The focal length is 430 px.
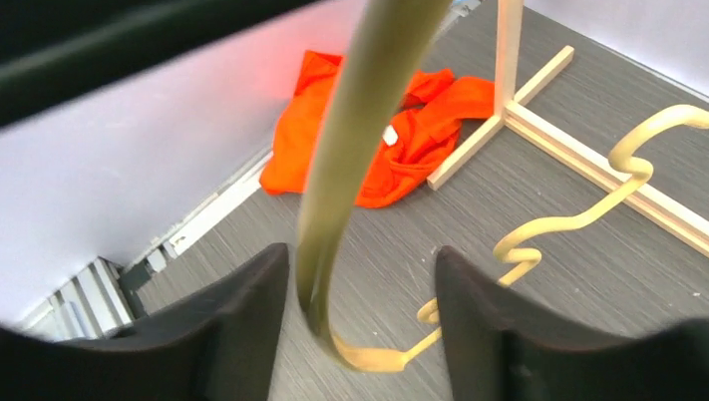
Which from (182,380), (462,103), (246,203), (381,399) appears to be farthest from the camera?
(246,203)

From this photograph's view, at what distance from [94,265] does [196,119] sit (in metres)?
0.27

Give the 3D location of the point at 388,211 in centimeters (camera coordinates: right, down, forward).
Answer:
(4.4, 1.5, 56.0)

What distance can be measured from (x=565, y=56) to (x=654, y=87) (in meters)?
0.12

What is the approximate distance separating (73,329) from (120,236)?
0.14 meters

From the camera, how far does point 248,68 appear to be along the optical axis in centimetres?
60.8

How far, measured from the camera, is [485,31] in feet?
2.13

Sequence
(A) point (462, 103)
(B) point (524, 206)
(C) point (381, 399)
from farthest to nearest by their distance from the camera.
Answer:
(A) point (462, 103), (B) point (524, 206), (C) point (381, 399)

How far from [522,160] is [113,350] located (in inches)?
21.78

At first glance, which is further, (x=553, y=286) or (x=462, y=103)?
(x=462, y=103)

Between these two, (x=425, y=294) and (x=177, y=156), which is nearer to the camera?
(x=425, y=294)

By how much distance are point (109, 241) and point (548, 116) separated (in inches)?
25.53

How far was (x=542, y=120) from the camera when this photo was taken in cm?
55.8

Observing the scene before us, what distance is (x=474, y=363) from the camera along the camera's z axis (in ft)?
0.31

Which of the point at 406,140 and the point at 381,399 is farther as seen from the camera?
the point at 406,140

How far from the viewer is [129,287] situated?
0.63m

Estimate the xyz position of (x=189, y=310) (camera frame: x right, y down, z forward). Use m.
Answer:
(-0.034, 0.023, 0.089)

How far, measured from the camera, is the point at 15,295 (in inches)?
23.57

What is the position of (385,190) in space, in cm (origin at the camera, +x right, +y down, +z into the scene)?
(4.0, -1.3, 55.2)

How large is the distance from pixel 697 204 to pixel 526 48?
0.991ft

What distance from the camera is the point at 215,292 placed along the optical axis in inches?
3.90

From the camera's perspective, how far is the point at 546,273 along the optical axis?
18.71 inches

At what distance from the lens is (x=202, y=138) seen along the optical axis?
63.3 centimetres
